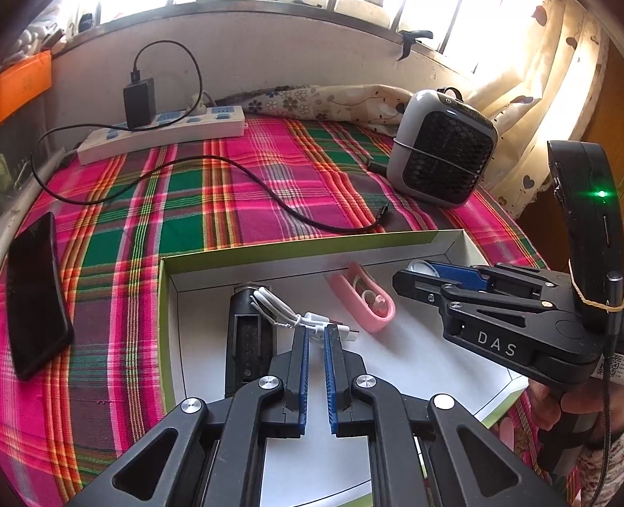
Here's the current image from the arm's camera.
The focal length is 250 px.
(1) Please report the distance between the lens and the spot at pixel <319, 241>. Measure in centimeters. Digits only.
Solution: 15.5
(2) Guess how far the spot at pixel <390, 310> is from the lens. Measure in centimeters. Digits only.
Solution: 15.0
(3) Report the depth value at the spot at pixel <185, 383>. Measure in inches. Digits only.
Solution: 4.4
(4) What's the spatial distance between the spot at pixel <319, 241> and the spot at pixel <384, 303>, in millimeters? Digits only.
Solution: 57
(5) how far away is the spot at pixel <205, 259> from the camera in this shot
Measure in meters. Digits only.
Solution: 0.134
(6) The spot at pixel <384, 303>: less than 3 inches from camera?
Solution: No
